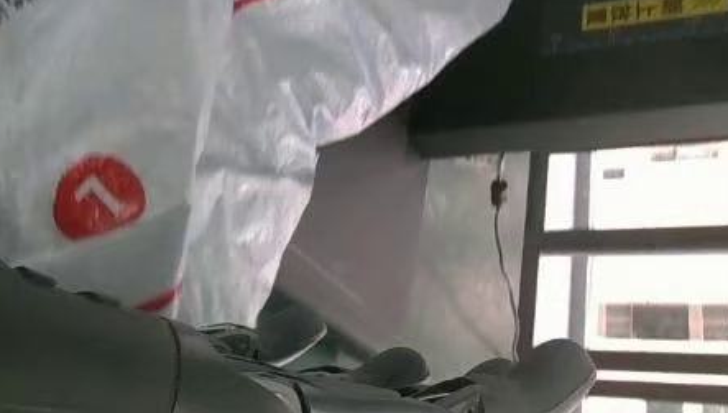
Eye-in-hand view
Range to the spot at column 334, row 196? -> about 40.6 centimeters
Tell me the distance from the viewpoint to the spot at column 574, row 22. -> about 47.9 centimeters
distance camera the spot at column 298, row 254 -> about 37.2 centimeters
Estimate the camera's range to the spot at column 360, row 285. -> about 43.5 centimeters
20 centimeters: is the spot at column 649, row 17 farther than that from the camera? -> yes
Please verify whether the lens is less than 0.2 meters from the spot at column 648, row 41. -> no
